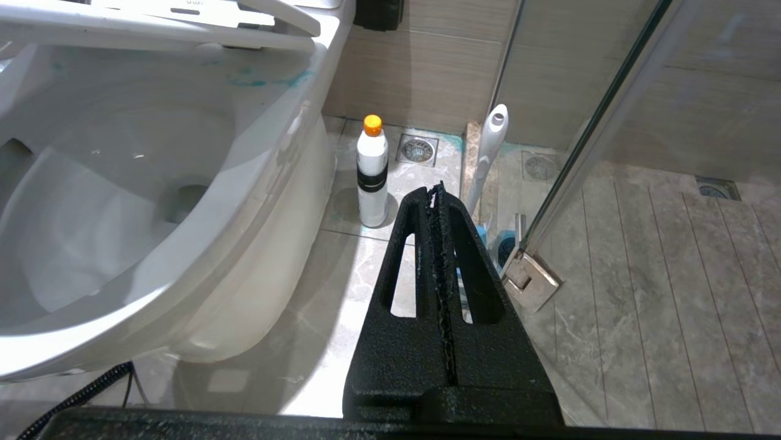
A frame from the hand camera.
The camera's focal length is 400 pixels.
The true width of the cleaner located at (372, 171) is 0.059 metres.
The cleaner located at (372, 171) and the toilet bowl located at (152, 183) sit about 0.366 metres from each other.
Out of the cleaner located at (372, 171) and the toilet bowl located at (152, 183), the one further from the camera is the cleaner.
